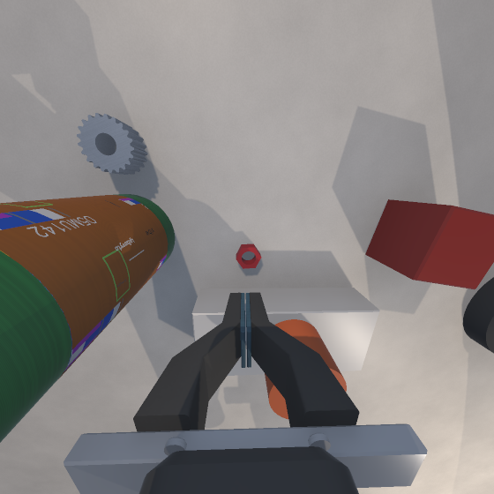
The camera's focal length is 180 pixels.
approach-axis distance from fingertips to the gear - 24 millimetres
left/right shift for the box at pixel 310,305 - right by 46 millimetres
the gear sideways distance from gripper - left by 78 millimetres
